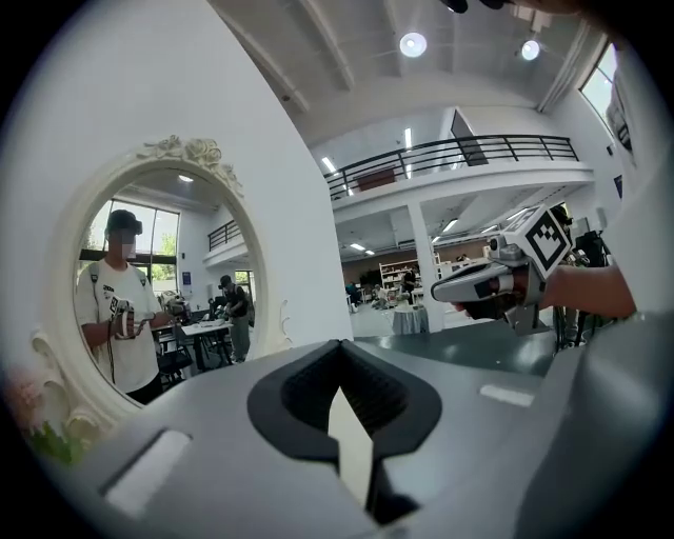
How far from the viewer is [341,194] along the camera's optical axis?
324.9cm

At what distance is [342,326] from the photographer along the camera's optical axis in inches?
40.50

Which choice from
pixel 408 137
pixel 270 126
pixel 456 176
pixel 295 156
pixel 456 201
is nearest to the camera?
pixel 270 126

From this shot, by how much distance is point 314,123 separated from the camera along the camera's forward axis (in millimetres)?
3130

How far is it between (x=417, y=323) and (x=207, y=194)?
312.9cm

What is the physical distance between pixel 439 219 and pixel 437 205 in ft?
3.36

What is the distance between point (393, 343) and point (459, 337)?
106.9 centimetres

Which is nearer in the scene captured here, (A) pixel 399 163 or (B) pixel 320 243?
(B) pixel 320 243

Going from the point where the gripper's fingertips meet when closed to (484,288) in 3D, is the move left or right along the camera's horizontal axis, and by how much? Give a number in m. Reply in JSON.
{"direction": "right", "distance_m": 0.172}

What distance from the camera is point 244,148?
0.41 metres

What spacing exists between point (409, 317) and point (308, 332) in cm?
256.7

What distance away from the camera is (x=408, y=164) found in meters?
2.73

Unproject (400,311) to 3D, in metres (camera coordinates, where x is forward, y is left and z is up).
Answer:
(2.842, -1.168, -0.819)

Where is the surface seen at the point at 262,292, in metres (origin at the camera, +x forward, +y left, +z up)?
(0.452, 0.231, -0.074)

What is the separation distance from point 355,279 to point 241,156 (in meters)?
6.00

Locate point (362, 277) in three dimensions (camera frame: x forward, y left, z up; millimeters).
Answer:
(6119, -928, -368)

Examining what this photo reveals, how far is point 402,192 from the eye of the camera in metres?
2.63

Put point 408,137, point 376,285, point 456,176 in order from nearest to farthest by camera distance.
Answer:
point 456,176
point 408,137
point 376,285

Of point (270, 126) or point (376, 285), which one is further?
point (376, 285)

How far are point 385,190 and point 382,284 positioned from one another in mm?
3933

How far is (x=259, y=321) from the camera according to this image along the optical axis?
0.43 meters

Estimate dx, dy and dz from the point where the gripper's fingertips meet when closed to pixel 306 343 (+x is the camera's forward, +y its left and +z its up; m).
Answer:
(0.486, 0.136, -0.252)

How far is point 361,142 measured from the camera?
3.80 m

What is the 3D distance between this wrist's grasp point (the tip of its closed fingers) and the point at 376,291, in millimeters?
6087

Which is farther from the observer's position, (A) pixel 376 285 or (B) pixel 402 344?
(A) pixel 376 285

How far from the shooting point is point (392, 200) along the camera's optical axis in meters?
2.71

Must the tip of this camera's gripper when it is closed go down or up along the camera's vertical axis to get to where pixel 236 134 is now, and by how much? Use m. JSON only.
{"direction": "up", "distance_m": 0.490}
